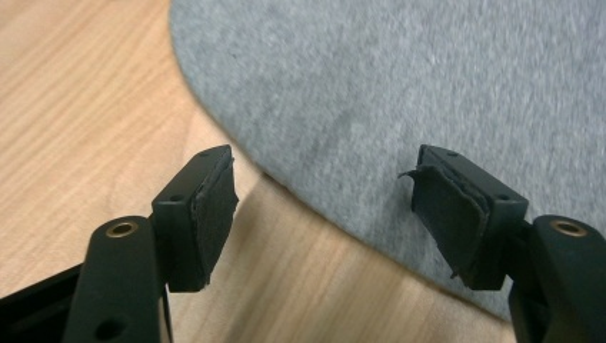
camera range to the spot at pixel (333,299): 0.101 m
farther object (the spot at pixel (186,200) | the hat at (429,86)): the hat at (429,86)
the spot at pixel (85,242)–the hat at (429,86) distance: 0.143 m
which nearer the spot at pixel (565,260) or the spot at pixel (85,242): the spot at pixel (565,260)
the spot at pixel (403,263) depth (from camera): 0.104 m
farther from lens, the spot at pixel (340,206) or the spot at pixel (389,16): the spot at pixel (389,16)
